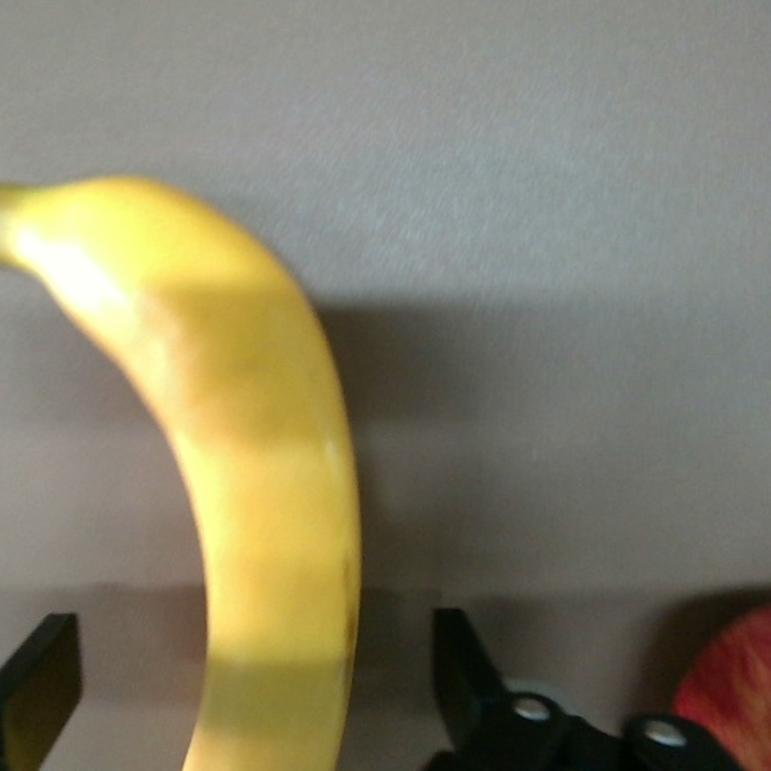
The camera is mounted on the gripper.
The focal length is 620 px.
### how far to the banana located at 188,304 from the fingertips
93 mm.

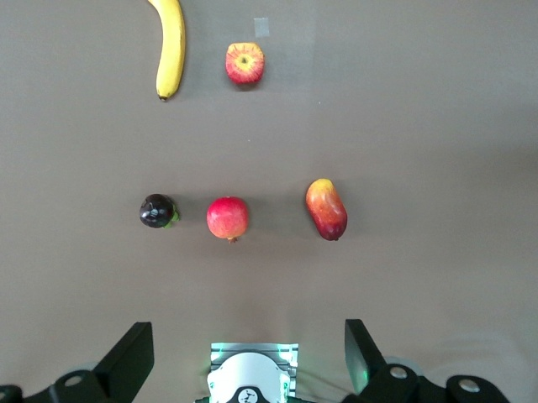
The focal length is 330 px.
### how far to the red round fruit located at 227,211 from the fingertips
421 mm.

